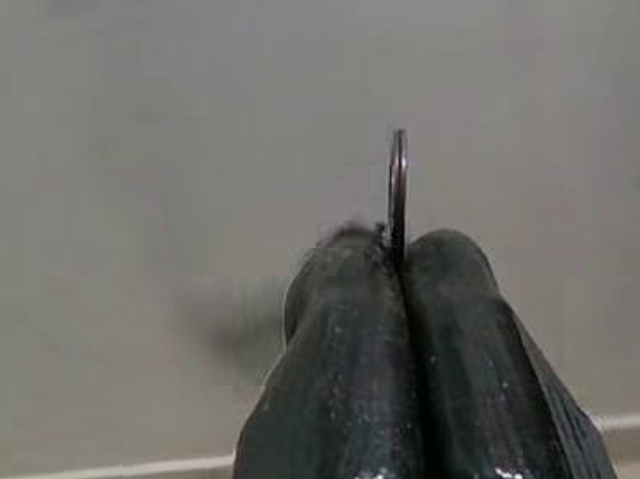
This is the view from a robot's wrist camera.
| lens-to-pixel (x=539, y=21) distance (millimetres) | 790 |
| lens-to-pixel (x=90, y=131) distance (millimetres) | 904 |
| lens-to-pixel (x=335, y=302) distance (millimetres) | 74 |
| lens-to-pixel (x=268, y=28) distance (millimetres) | 822 |
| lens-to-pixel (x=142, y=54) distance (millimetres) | 851 |
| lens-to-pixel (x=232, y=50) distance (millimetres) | 837 |
